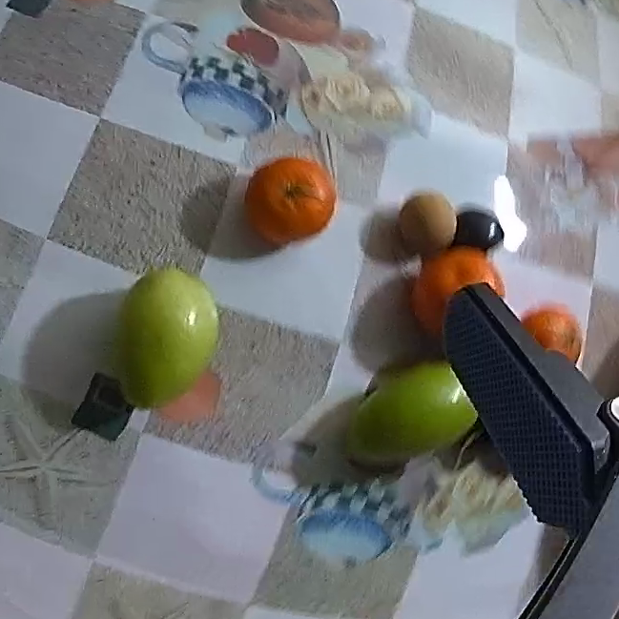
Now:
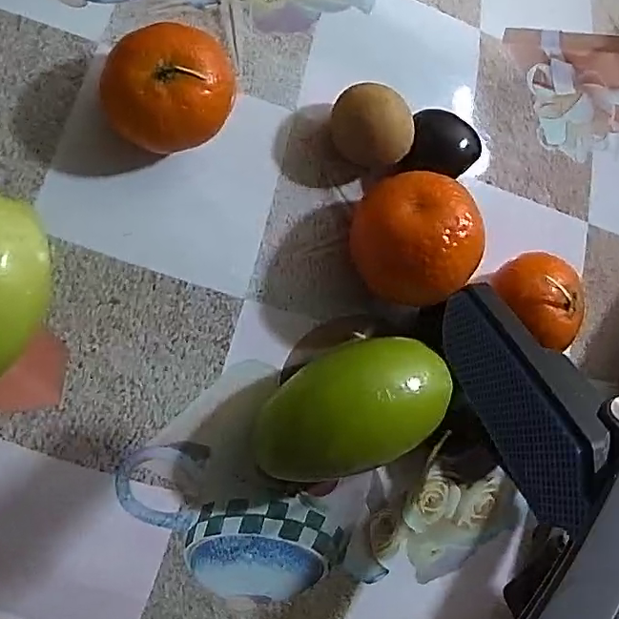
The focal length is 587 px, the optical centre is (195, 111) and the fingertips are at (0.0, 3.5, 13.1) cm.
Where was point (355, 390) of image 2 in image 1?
[418, 398]
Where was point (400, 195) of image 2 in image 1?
[446, 268]
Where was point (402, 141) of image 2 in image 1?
[448, 232]
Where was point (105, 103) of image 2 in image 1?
[249, 211]
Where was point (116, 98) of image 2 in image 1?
[257, 208]
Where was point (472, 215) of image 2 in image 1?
[497, 281]
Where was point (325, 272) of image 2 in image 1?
[395, 322]
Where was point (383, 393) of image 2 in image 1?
[435, 399]
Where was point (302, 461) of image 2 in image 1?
[382, 447]
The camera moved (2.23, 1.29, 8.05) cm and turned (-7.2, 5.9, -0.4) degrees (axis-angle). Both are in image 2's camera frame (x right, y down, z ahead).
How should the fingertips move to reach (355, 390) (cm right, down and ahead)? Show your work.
Same point in image 1: (418, 398)
Lens distortion: too large to triangulate
Estimated depth ~ 13.2 cm
Right of the camera ~ 4.0 cm
Down from the camera ~ 7.0 cm
From the fingertips = (right, down, depth) - fingertips = (4.0, 7.0, 13.2) - (0.0, 3.5, 13.1) = (4.0, 3.5, 0.1) cm
If I closed now, would that point be between the fingertips? no
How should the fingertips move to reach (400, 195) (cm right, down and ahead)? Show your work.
Same point in image 1: (446, 268)
Lens distortion: too large to triangulate
Estimated depth ~ 15.5 cm
Right of the camera ~ 5.7 cm
Down from the camera ~ 2.3 cm
From the fingertips = (right, down, depth) - fingertips = (5.7, 2.3, 15.5) - (0.0, 3.5, 13.1) = (5.7, -1.2, 2.4) cm
If I closed now, would that point be between the fingertips? no
